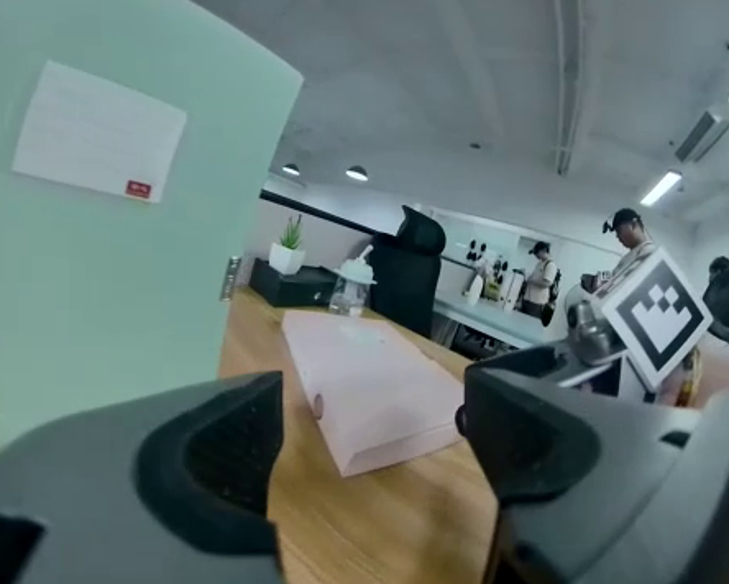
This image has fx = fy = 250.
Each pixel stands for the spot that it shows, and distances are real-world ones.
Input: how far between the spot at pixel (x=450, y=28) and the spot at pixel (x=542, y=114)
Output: Approx. 191.3 cm.
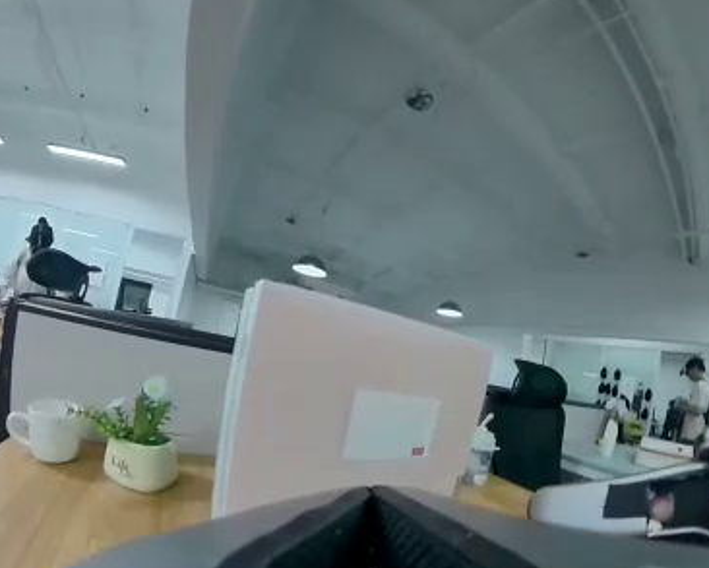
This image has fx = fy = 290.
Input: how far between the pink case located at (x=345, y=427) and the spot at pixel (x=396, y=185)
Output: Approx. 407.7 cm.
